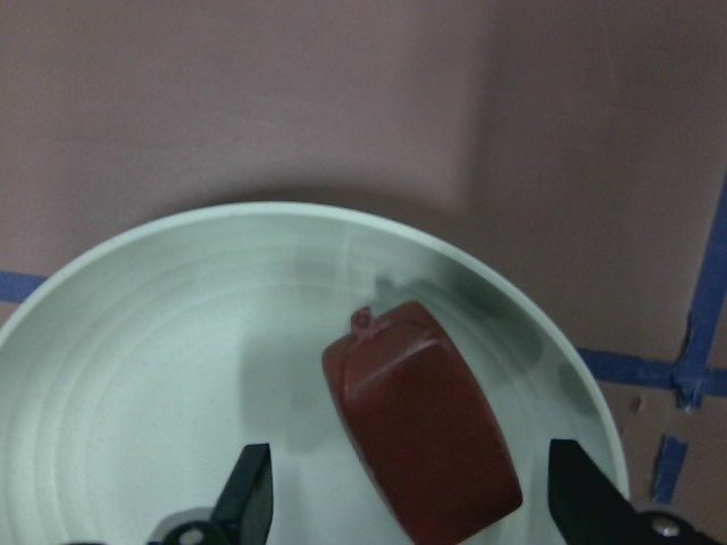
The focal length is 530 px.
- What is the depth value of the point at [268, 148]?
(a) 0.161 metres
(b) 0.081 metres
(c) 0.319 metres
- (a)
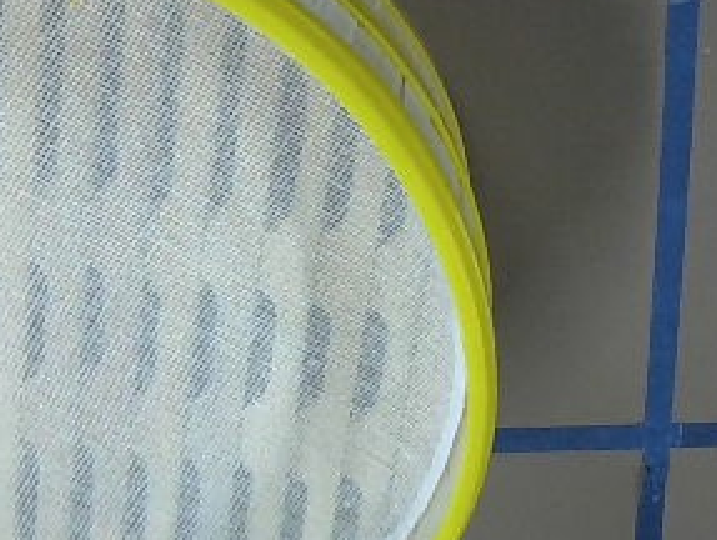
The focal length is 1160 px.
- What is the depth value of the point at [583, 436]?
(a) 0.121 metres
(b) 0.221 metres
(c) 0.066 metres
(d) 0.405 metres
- (d)
